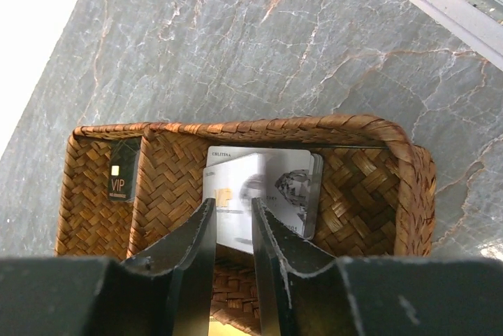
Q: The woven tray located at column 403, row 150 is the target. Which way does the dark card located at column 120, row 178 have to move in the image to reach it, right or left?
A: Right.
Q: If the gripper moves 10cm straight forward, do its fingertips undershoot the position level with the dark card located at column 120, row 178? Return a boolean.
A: False
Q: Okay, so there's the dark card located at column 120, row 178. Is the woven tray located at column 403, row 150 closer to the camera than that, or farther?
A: Closer.
